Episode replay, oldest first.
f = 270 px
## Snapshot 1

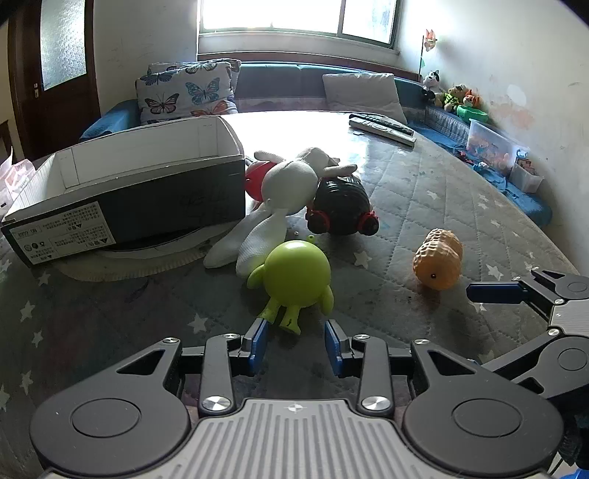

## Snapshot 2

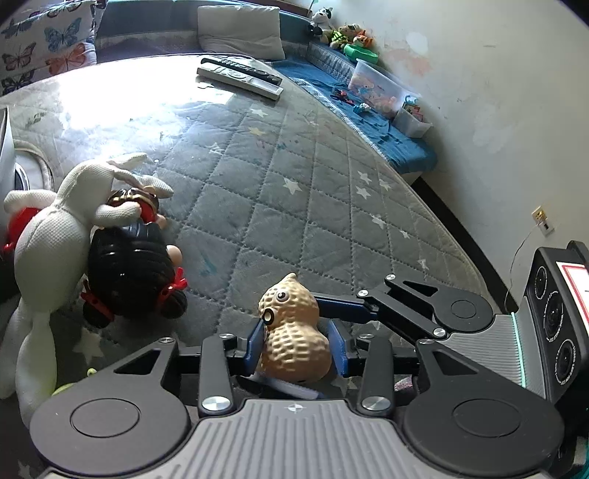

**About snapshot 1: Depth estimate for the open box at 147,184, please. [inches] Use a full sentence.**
Looking through the camera, the open box at 147,184 is about 8.4 inches away.

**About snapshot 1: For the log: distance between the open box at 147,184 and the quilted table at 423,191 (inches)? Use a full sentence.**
The real-world distance between the open box at 147,184 and the quilted table at 423,191 is approximately 14.5 inches.

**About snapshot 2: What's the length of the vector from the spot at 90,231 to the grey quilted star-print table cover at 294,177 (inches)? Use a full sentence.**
The spot at 90,231 and the grey quilted star-print table cover at 294,177 sit about 9.0 inches from each other.

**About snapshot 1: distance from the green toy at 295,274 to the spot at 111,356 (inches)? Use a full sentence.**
The green toy at 295,274 and the spot at 111,356 sit about 6.1 inches from each other.

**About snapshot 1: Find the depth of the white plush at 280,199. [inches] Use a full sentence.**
The distance between the lens and the white plush at 280,199 is 9.6 inches.

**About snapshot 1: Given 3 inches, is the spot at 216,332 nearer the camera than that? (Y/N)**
N

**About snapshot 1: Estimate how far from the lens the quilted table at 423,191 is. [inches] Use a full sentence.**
The camera sees the quilted table at 423,191 at a depth of 14.9 inches.

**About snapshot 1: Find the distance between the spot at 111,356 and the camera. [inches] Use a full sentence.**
The spot at 111,356 has a depth from the camera of 6.4 inches.

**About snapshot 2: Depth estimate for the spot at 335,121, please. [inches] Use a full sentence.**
Looking through the camera, the spot at 335,121 is about 17.8 inches away.

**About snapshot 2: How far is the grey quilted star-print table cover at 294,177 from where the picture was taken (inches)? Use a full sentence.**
The depth of the grey quilted star-print table cover at 294,177 is 12.1 inches.

